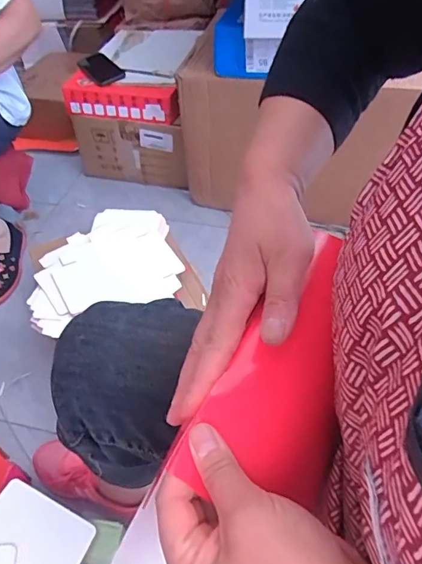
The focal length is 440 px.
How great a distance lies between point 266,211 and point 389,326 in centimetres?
12.2

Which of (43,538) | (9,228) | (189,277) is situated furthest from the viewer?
(9,228)

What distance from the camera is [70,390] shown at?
37.0cm

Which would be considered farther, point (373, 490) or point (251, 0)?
point (251, 0)

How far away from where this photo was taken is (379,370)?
186mm

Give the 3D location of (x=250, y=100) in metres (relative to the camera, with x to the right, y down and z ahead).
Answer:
(0.095, -0.440, 1.057)

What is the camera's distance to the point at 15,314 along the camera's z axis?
963 mm

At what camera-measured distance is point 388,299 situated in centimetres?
18.0

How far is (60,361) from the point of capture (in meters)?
0.38

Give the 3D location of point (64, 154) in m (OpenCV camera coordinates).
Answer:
(-0.479, -0.417, 1.419)

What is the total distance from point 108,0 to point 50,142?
597 millimetres

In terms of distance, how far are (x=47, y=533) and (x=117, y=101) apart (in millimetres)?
970

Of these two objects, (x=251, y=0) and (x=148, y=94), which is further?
(x=148, y=94)

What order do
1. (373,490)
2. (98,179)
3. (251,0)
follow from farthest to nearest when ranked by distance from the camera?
(98,179) > (251,0) > (373,490)

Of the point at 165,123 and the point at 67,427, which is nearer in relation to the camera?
the point at 67,427

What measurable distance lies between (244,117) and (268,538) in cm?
103.0

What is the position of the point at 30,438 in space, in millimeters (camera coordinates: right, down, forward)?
(-324, 277, 794)

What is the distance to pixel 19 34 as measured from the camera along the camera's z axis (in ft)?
2.70

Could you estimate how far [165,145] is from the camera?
1.19 meters

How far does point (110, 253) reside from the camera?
0.94 meters

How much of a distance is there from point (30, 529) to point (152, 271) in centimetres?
50.8

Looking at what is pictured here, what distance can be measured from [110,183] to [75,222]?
0.17 metres

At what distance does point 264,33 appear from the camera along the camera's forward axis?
80.2 cm
